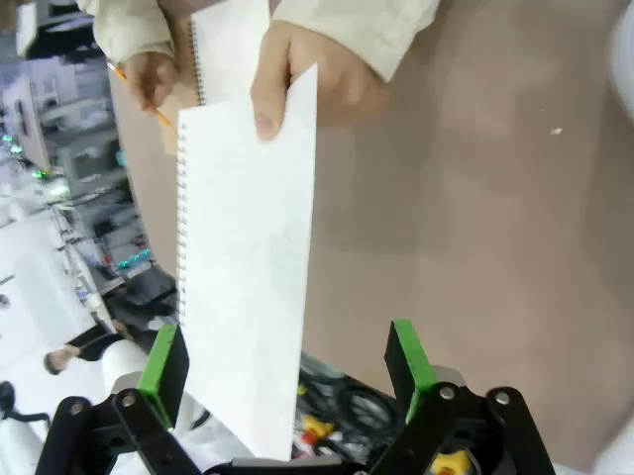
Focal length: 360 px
point <322, 350> distance to camera: 53 centimeters
far object the paper near <249, 248> vs point <21, 312>: point <21, 312>
depth gap point <380, 126> vs point <242, 207>: 10 centimeters
distance from the paper near <249, 248> to point <21, 312>: 255 centimeters
lens-to-point <580, 401> distance: 28 centimeters
point <242, 207>–point <380, 126> distance: 17 centimeters
deeper of point <448, 219> and point <239, 44>: point <239, 44>
